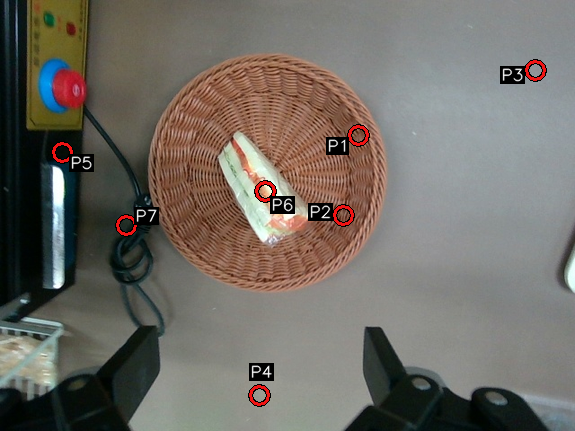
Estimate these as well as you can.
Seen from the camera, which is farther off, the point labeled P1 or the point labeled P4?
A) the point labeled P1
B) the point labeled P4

B)

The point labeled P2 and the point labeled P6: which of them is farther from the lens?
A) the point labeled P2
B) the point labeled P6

A)

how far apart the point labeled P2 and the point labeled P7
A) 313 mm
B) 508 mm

A)

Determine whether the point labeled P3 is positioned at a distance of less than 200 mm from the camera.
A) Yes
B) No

B)

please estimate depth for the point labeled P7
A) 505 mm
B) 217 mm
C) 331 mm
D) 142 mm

A)

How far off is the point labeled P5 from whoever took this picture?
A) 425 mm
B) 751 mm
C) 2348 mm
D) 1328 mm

A)

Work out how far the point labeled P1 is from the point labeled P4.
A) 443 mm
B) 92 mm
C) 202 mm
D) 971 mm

A)

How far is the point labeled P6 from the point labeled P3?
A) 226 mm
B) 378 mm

B)

